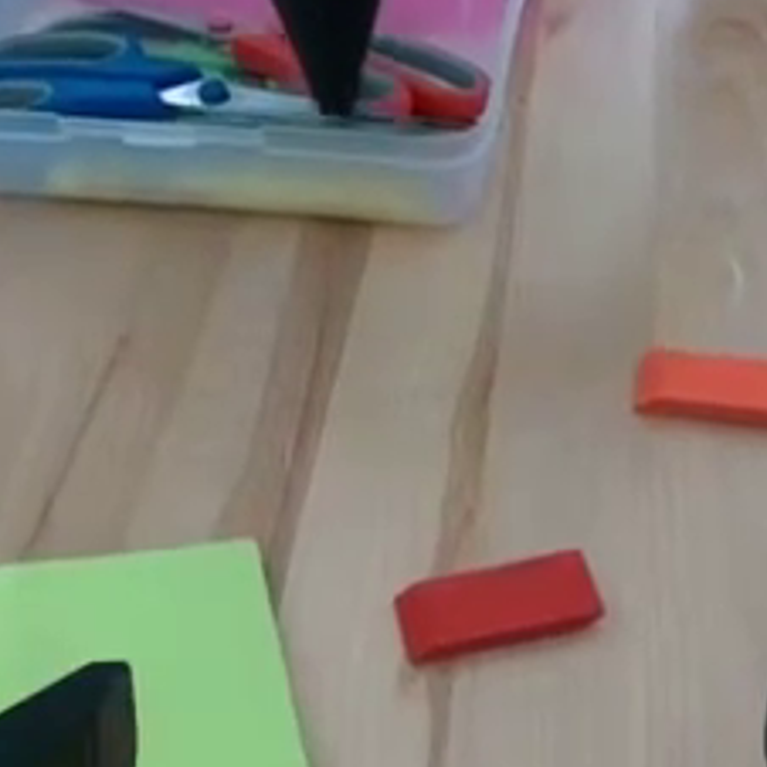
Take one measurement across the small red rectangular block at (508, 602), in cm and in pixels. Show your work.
Physical size ~ 4.9 cm
Edges: (402, 626), (591, 585)
Size in the image = sqrt((591 - 402)**2 + (626 - 585)**2) = 193 px
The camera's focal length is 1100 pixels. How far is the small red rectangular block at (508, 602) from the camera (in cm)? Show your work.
Distance = focal length * physical size / size in the image = 1100 * 4.9 / 193 = 27.9 cm
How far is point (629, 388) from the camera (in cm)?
32.3
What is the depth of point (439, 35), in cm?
42.9
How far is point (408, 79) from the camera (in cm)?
37.9
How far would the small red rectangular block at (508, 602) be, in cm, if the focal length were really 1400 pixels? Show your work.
Distance = focal length * physical size / size in the image = 1400 * 4.9 / 193 = 35.5 cm
